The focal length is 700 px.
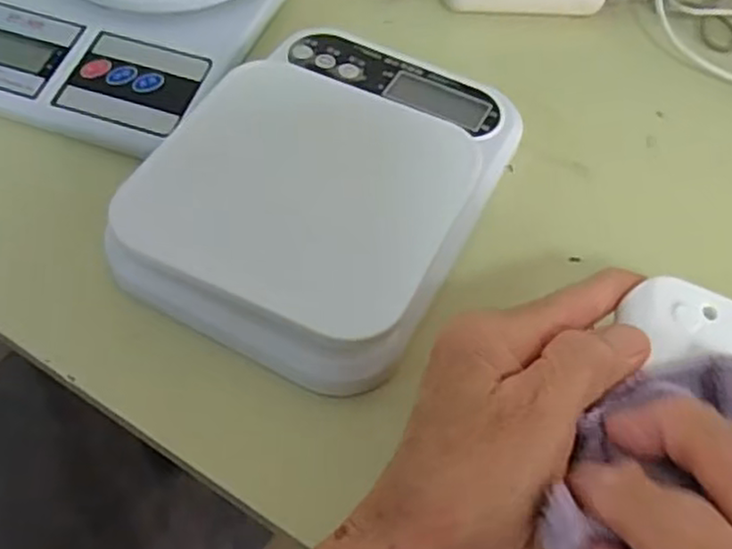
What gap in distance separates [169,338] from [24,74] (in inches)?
7.11

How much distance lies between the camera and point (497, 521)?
20.3 cm

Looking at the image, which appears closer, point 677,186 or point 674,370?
point 674,370

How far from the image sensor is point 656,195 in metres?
0.375

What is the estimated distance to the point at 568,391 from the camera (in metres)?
0.220

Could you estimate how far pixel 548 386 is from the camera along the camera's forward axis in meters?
0.220

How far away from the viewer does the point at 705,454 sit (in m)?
0.187

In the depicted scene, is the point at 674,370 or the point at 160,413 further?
the point at 160,413

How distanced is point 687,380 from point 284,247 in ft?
0.518

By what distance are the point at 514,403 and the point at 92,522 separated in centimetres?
90.8

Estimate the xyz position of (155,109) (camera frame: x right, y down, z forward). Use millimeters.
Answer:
(-108, -85, 359)

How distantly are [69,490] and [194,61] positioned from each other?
790mm

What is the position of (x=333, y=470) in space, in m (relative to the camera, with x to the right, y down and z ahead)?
(-0.013, 0.077, 0.280)

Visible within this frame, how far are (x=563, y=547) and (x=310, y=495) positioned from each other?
4.38 inches

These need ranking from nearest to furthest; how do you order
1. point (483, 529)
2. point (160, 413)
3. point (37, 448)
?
1. point (483, 529)
2. point (160, 413)
3. point (37, 448)

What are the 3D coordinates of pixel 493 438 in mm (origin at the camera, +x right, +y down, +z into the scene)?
(38, 48, 210)

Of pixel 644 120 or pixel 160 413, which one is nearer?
pixel 160 413

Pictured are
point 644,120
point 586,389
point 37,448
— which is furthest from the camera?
point 37,448

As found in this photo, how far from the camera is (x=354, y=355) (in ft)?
0.922

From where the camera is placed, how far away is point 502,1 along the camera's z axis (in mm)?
447

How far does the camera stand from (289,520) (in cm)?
26.6

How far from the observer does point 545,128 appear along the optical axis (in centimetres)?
39.6

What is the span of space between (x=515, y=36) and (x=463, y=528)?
1.083 ft
